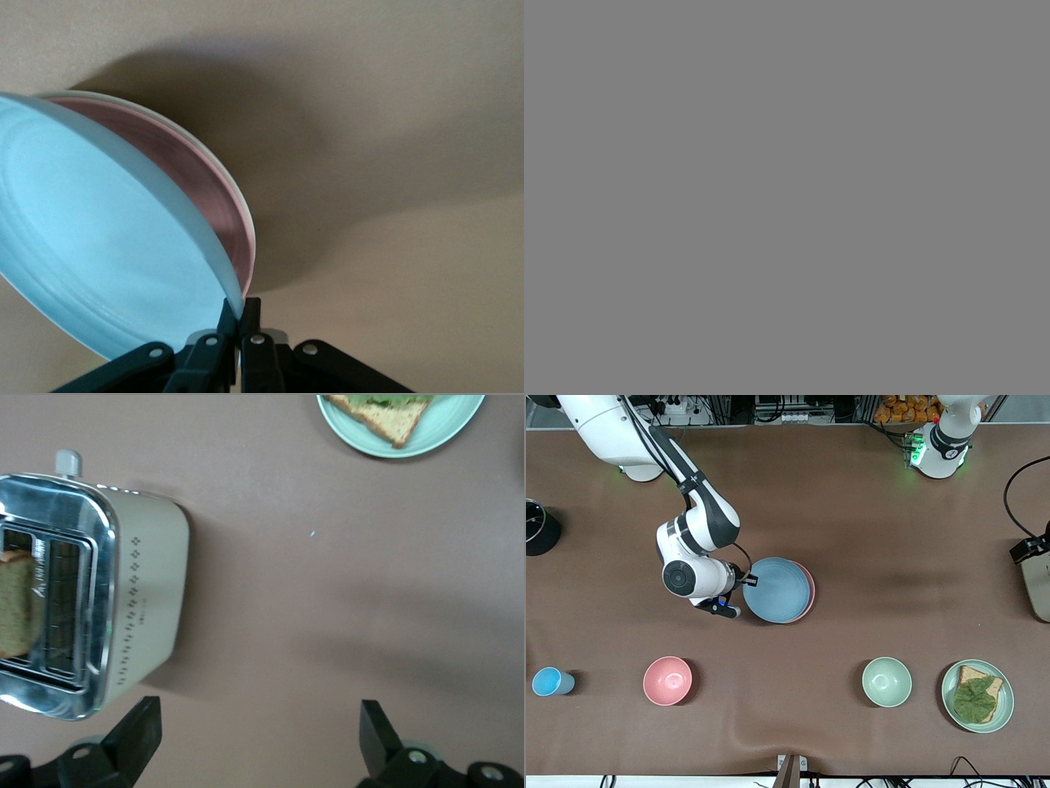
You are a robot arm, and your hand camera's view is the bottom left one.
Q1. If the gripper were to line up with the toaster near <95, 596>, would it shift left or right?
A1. Left.

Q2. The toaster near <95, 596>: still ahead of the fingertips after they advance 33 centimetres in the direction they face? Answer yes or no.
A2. No.

